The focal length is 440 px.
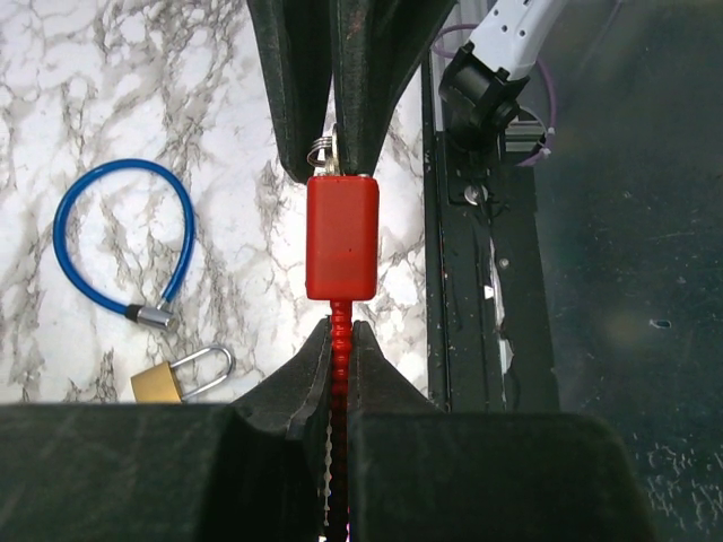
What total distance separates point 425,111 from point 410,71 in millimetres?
517

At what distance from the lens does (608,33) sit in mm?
654

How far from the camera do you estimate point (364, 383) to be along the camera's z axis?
91 millimetres

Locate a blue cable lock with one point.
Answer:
(119, 244)

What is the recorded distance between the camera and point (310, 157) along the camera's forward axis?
0.414 ft

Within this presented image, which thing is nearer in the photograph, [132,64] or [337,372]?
[337,372]

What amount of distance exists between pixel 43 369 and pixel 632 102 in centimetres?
84.6

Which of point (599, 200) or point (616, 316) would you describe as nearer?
point (616, 316)

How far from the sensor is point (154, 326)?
0.515 metres

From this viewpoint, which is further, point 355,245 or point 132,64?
point 132,64

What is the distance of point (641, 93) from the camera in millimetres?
623

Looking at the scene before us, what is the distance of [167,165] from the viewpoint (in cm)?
59.8

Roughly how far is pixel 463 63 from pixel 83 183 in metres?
0.507

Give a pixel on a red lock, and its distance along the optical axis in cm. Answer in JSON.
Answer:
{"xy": [342, 237], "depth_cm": 10.7}

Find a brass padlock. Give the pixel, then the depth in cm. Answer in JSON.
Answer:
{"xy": [159, 382], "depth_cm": 50.1}

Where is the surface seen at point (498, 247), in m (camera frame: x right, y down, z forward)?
(0.170, -0.036, 0.559)

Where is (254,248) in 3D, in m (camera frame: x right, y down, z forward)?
(-0.139, -0.035, 0.562)

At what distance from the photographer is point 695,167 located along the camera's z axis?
1.931 ft

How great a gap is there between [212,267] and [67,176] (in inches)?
9.81

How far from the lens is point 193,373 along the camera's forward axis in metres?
0.519
